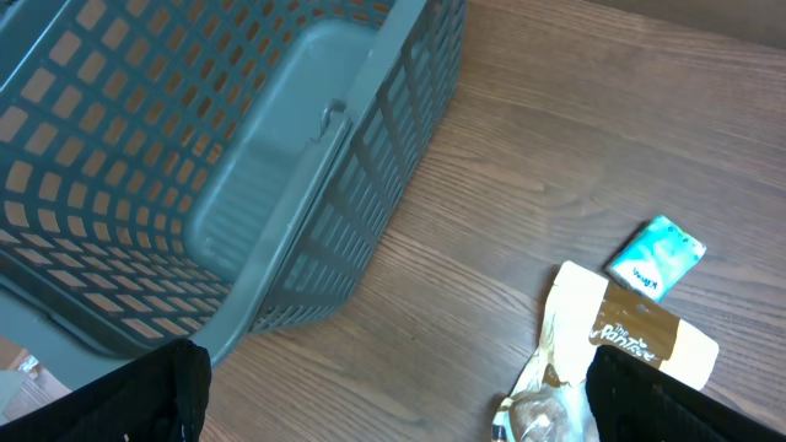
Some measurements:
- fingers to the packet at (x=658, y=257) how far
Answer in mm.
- Estimated at 379 mm.
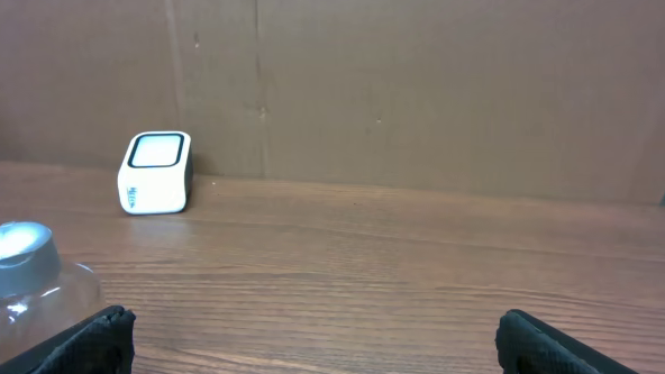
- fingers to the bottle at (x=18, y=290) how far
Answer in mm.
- Estimated at 162 mm.
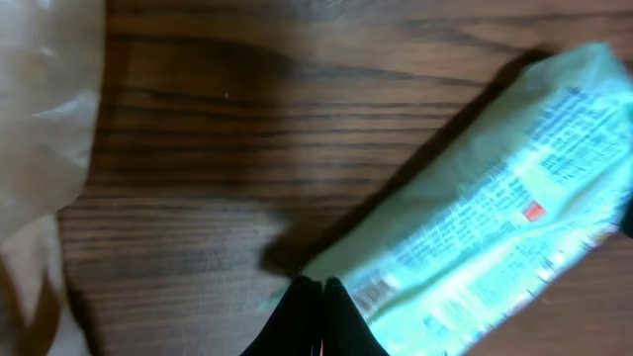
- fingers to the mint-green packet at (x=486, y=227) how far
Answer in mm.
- Estimated at 56 mm.
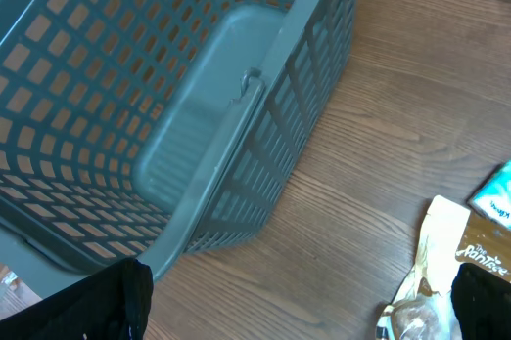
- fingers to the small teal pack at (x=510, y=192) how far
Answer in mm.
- Estimated at 379 mm.
